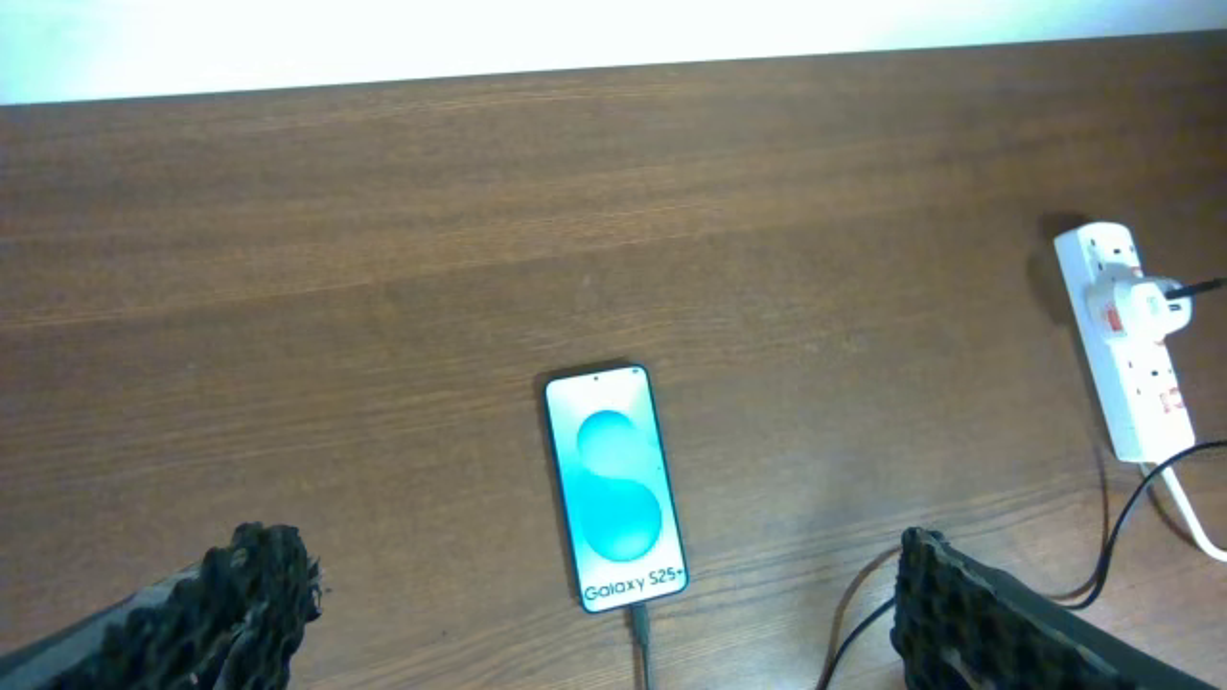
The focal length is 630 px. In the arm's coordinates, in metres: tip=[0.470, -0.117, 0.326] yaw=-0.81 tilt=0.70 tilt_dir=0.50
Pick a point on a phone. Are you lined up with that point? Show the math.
Phone: pixel (624, 529)
Spot straight below the gripper: (505, 503)
Offset right in the image ≈ 0.079 m
Offset up in the image ≈ -0.017 m
Image right, in the arm's axes = (cos(yaw), sin(yaw)) = (cos(-0.81), sin(-0.81)) = (0.689, -0.724)
Image up, in the arm's axes = (-sin(yaw), cos(yaw)) = (0.724, 0.689)
Move = offset right × image right + offset up × image up = 0.079 × (0.689, -0.724) + (-0.017) × (0.724, 0.689) = (0.042, -0.069) m
Target = tip + move = (0.470, -0.117) + (0.042, -0.069) = (0.512, -0.186) m
Distance to move = √(0.042² + (-0.069)²) = 0.081 m
Lined up (within 0.02 m)? 0.081 ≥ 0.02, so no
